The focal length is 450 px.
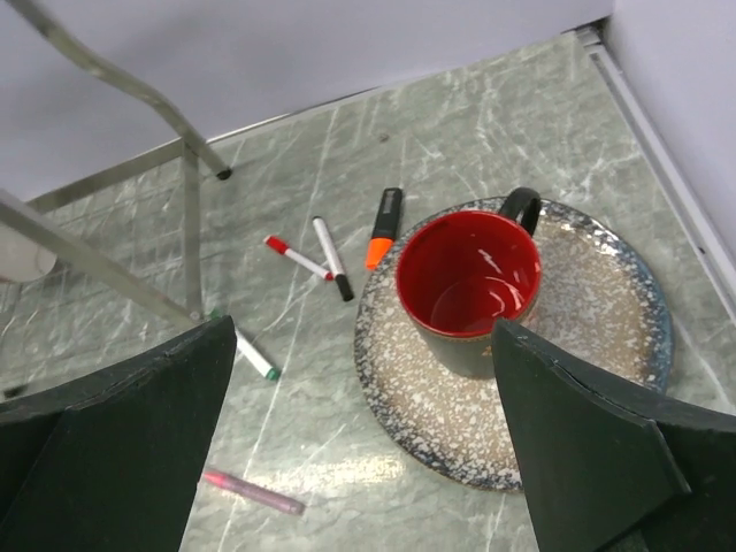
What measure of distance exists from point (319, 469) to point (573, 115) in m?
0.463

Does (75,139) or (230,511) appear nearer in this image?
(230,511)

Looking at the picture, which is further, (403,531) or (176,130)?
(176,130)

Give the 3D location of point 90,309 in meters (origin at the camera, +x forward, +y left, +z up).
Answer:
(0.603, 0.386, -0.049)

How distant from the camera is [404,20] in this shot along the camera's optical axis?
21.98 inches

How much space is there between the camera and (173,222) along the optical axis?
0.634m

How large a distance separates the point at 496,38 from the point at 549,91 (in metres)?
0.112

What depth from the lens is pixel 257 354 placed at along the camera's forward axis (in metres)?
0.478

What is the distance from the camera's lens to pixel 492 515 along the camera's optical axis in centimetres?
35.5

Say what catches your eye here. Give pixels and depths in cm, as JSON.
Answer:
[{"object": "plate", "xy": [598, 345], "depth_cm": 38.0}, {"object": "red-lined mug", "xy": [469, 288], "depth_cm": 40.7}]

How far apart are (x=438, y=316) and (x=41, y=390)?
51.4 cm

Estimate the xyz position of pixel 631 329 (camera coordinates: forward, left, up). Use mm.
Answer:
(376, -214, -47)

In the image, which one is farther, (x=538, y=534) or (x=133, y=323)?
(x=133, y=323)

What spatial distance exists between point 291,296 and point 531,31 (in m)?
0.454

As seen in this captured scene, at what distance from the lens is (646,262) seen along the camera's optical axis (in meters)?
0.410

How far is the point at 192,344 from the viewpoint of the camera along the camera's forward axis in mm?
119

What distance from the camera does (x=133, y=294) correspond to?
0.401m

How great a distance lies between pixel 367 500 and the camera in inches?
15.28
